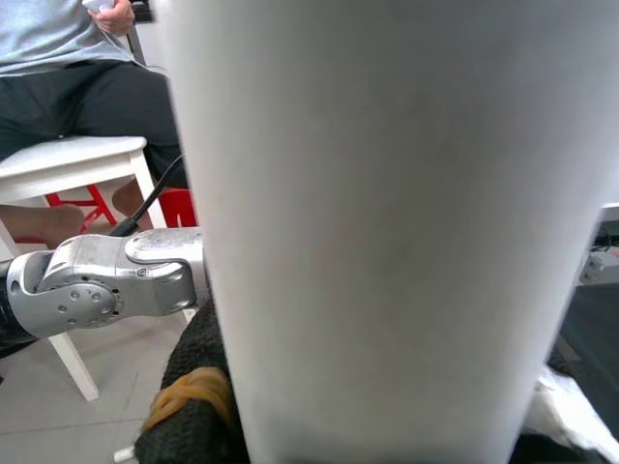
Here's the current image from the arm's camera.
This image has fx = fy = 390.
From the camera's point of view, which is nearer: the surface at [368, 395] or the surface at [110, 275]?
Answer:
The surface at [368, 395]
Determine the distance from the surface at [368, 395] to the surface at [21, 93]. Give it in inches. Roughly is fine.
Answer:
42 in
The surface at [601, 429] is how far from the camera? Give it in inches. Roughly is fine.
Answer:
3 in
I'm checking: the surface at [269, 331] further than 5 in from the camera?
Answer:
Nope
